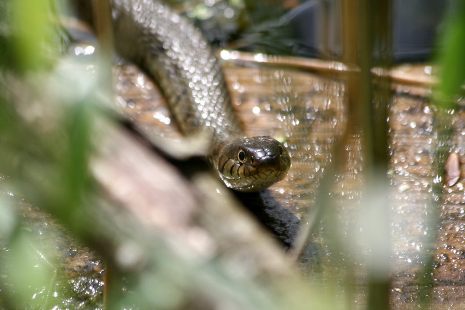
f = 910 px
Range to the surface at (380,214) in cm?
about 20.5 centimeters
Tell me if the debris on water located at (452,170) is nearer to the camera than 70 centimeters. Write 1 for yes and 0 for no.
1
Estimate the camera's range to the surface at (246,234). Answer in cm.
about 20.3 centimeters
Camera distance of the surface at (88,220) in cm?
about 20.3 centimeters
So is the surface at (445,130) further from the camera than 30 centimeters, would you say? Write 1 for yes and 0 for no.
0
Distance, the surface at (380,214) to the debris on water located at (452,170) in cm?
about 15.7 centimeters
